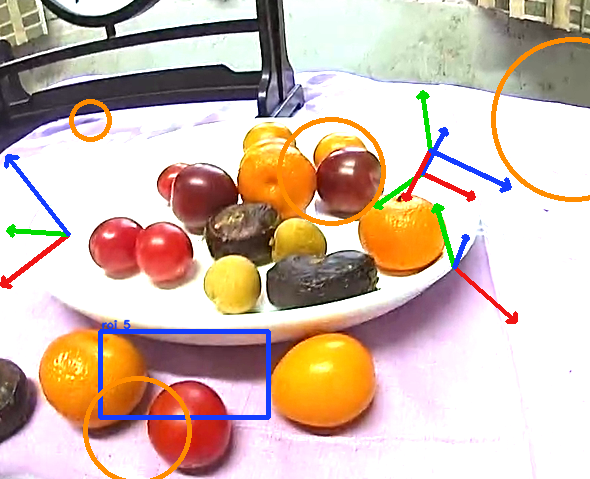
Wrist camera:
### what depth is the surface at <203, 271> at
25.5 cm

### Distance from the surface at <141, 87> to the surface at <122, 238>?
30.8 cm

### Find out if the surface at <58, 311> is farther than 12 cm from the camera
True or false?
true

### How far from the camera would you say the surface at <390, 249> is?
23.4 cm

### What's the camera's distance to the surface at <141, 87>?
49.4 cm

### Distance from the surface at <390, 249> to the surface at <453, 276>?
4.5 cm

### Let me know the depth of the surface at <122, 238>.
24.5 cm

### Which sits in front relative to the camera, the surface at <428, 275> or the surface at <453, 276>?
the surface at <428, 275>

